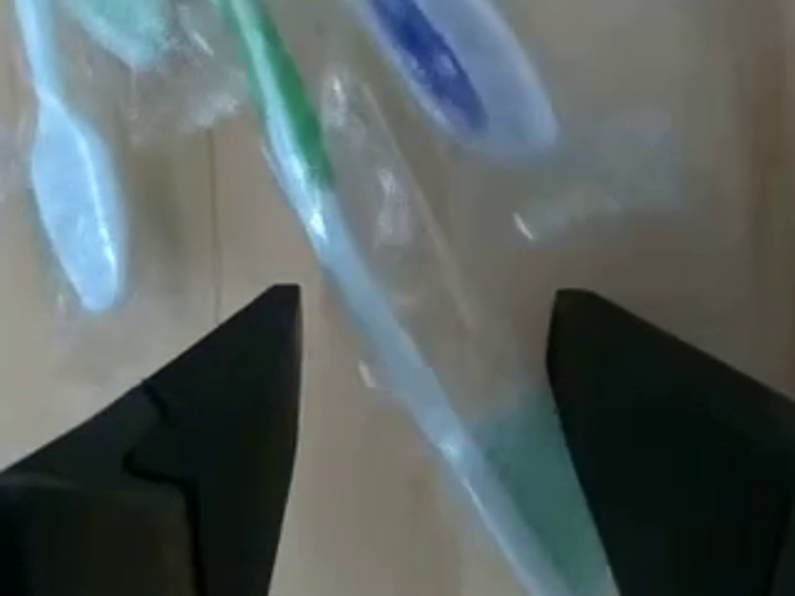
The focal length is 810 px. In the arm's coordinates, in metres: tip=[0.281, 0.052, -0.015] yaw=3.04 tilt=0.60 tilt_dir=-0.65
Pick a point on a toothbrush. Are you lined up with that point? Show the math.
Toothbrush: at (80, 199)
Going straight down, the gripper lands at: (432, 318)
Offset right in the image ~ -0.066 m
Offset up in the image ~ 0.013 m
Image right, in the arm's axes = (cos(yaw), sin(yaw)) = (cos(3.04), sin(3.04)) = (-0.995, 0.101)
Image up, in the arm's axes = (-sin(yaw), cos(yaw)) = (-0.101, -0.995)
Move = offset right * image right + offset up * image up = -0.066 * (-0.995, 0.101) + 0.013 * (-0.101, -0.995) = (0.064, -0.020) m
Target = tip + move = (0.281, 0.052) + (0.064, -0.020) = (0.345, 0.032) m
Length of the move = sqrt(0.064**2 + (-0.020)**2) = 0.067 m
Lined up (within 0.02 m)? 0.067 >= 0.02, so no
